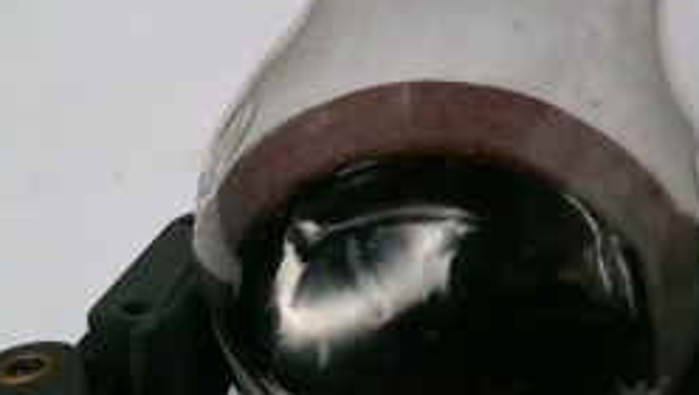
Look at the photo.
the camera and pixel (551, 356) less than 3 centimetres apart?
No.
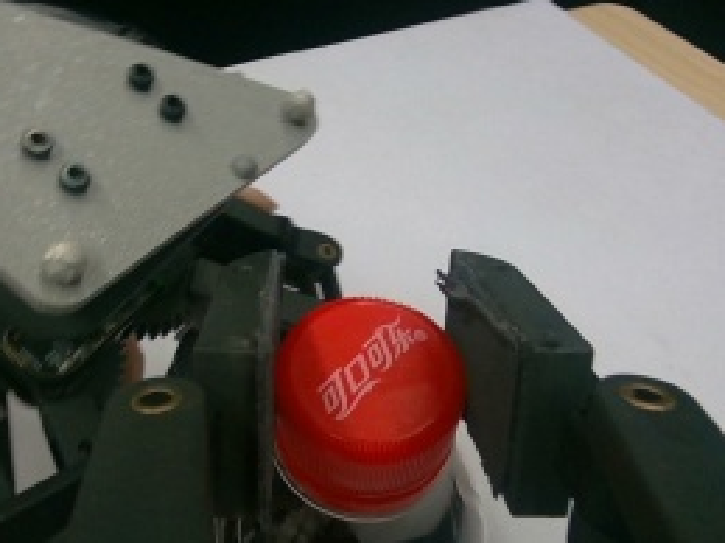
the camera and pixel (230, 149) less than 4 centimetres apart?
No.
